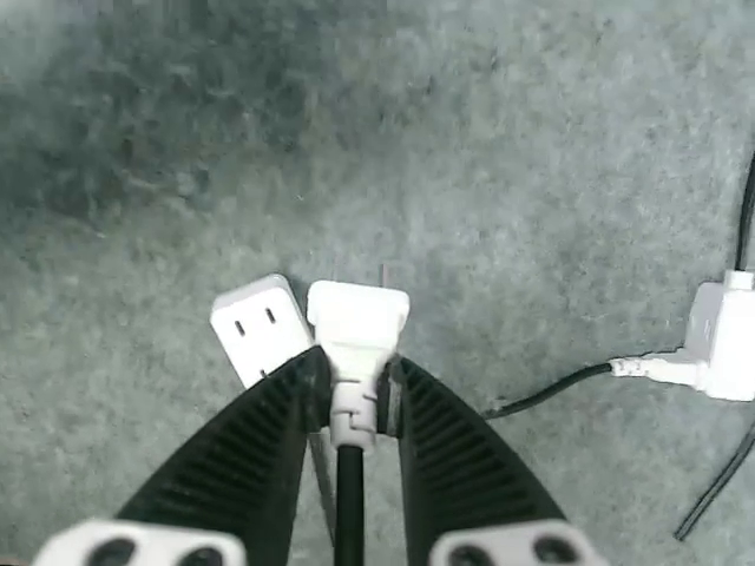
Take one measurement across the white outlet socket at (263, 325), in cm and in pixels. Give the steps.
Real size ≈ 3.2 cm
Endpoints: (223, 347), (299, 307)
Apparent size = sqrt((299 - 223)^2 + (347 - 307)^2) = 86 px
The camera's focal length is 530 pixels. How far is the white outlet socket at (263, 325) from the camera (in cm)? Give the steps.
Distance = focal length * real size / apparent size = 530 * 3.2 / 86 = 19.7 cm
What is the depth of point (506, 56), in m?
0.212
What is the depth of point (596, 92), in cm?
22.2
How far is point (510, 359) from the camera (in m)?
0.242
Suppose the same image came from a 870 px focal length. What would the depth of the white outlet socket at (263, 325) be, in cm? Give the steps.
Distance = focal length * real size / apparent size = 870 * 3.2 / 86 = 32.4 cm
